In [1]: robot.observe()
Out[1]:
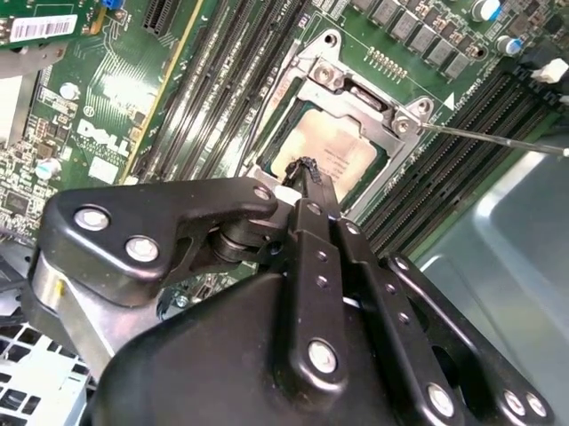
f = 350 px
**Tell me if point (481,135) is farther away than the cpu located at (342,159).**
no

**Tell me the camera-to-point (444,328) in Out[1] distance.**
approx. 4.1 inches

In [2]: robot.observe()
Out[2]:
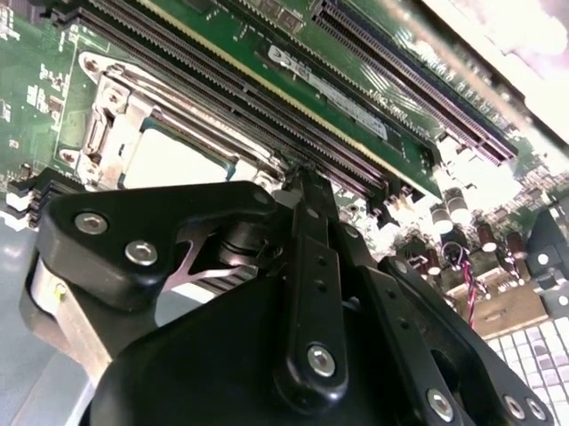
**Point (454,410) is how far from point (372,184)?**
approx. 4.2 inches

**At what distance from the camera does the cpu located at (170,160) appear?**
approx. 6.1 inches

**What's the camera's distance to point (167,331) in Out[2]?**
approx. 2.6 inches

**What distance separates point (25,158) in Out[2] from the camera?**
approx. 7.0 inches

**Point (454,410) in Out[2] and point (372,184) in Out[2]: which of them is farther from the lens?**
point (372,184) in Out[2]

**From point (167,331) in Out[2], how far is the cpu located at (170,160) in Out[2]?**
approx. 4.1 inches

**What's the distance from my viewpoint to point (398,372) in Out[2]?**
approx. 2.7 inches

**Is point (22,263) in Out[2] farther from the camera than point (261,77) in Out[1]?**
yes

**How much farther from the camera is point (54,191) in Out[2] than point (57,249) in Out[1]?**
4.4 inches

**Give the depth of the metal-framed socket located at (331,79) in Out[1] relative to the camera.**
approx. 6.3 inches

